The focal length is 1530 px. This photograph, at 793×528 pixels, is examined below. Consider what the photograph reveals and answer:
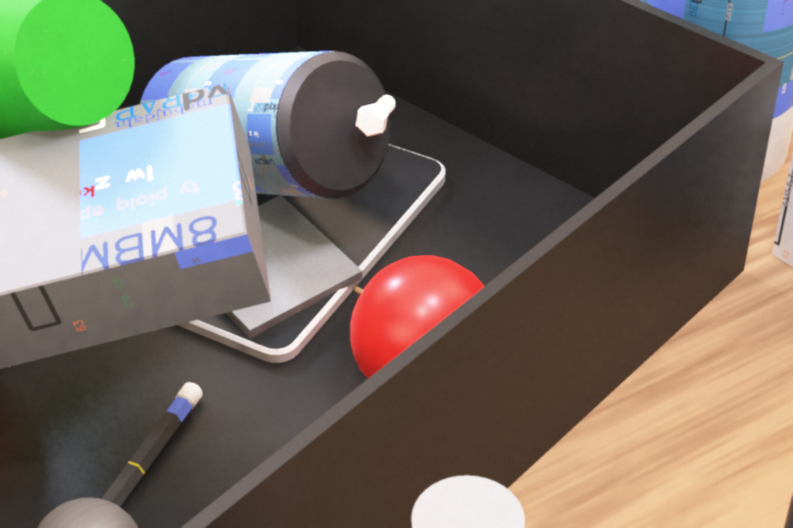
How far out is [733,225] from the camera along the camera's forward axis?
69.5 cm

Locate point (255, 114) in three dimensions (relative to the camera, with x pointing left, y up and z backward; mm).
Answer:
(62, 66, -675)

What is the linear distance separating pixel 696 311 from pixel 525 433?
0.132 meters

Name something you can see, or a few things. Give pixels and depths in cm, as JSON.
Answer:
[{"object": "can", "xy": [292, 116], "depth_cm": 66.4}]

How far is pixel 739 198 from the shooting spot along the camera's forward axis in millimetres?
685

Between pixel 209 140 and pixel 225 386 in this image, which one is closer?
pixel 209 140

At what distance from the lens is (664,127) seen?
0.712 meters

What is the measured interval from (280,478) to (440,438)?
9.3 cm

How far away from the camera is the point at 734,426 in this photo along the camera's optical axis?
0.657m

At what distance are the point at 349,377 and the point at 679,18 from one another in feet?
0.712

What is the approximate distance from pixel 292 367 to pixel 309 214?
9.8 cm

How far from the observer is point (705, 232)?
672mm

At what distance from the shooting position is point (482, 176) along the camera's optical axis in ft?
2.572

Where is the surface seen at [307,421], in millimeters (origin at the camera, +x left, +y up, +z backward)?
(38, -68, -657)

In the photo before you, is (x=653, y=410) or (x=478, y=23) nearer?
(x=653, y=410)

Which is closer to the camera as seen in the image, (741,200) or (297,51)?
(741,200)

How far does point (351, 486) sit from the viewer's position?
527 mm

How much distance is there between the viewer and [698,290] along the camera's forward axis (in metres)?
0.698
